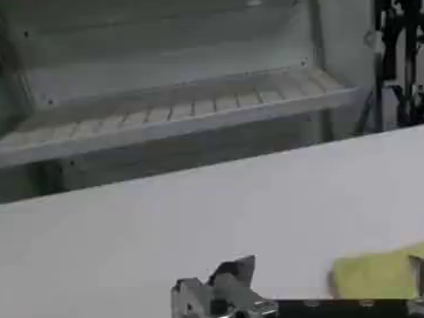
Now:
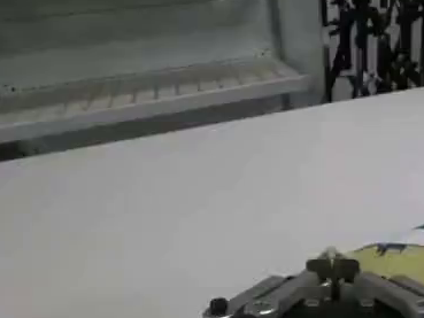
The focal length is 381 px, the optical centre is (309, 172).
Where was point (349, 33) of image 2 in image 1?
[396, 42]
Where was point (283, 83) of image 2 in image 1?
[326, 97]
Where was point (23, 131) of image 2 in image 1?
[58, 149]
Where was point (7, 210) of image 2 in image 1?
[31, 269]
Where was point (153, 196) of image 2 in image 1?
[200, 258]
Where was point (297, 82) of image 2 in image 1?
[340, 96]
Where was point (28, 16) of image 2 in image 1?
[66, 28]
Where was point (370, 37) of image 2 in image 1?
[421, 46]
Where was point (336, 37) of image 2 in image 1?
[382, 46]
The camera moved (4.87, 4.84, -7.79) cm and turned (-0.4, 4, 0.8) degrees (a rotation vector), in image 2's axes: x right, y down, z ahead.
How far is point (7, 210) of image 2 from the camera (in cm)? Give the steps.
Same point in image 1: (31, 269)
Lens distortion: small
Without the rotation = (31, 269) rotated by (0.4, -4, -0.8) degrees = (-10, 276)
Shift in y = 276 − 210 = 66 px
Pixels from centre = 276 − 172 = 104 px
Depth = (focal length × move down − pixels from centre × move ahead) ÷ shift = (381 × 4.84 − 104 × (-7.79)) ÷ 66 = (1844.04 − (-810.16)) ÷ 66 = 2654.2 ÷ 66 = 40.2 cm
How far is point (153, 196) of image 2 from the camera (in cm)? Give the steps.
Same point in image 1: (200, 258)
Lens distortion: small
Without the rotation = (200, 258) rotated by (0.4, -4, -0.8) degrees = (172, 259)
Shift in y = 259 − 196 = 63 px
Pixels from centre = 259 − 172 = 87 px
Depth = (focal length × move down − pixels from centre × move ahead) ÷ shift = (381 × 4.84 − 87 × (-7.79)) ÷ 63 = (1844.04 − (-677.73)) ÷ 63 = 2521.77 ÷ 63 = 40.0 cm
